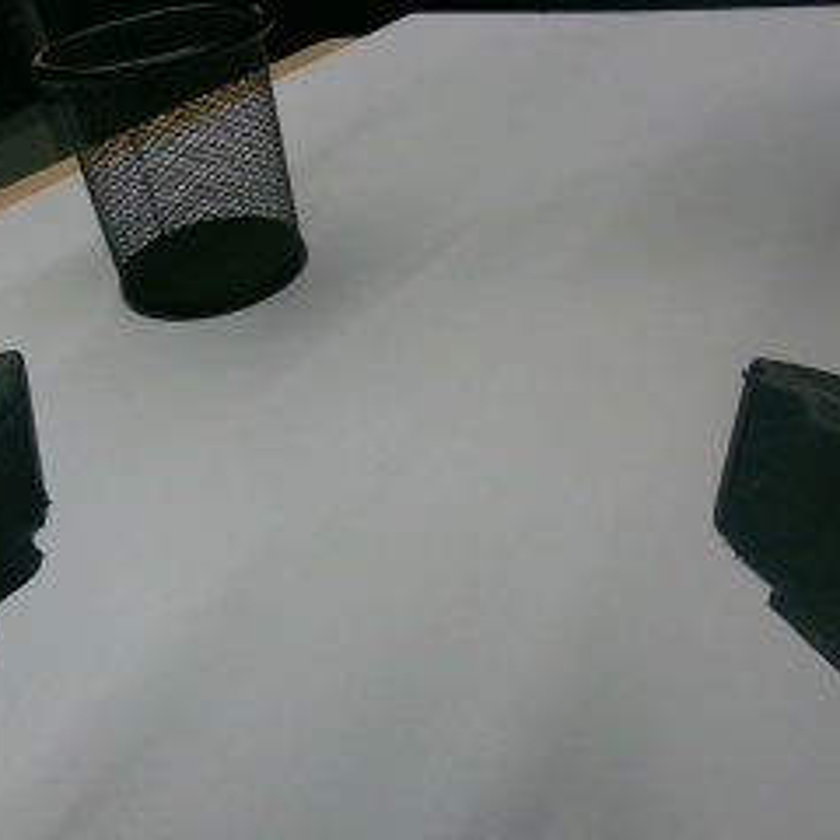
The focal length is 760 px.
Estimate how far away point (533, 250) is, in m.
0.31
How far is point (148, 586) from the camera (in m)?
0.20
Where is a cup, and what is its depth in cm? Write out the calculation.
Pixel: (187, 159)
Edge pixels: (89, 193), (279, 130)
Span in the image = sqrt((279 - 89)^2 + (193 - 130)^2) = 200 px
Real span: about 7.7 cm
Depth = focal length * real span / span in the image = 760 * 7.7 / 200 = 29.3 cm
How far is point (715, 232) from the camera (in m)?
0.30
